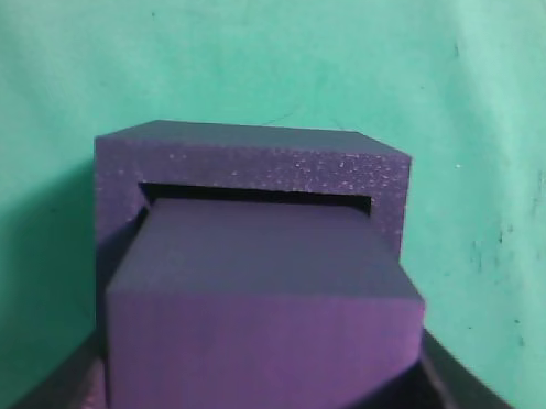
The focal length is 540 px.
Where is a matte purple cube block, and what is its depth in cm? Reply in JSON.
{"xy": [261, 316], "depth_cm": 8.6}
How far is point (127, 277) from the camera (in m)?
0.089
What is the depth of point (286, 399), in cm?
8.9
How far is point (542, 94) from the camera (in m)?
0.212
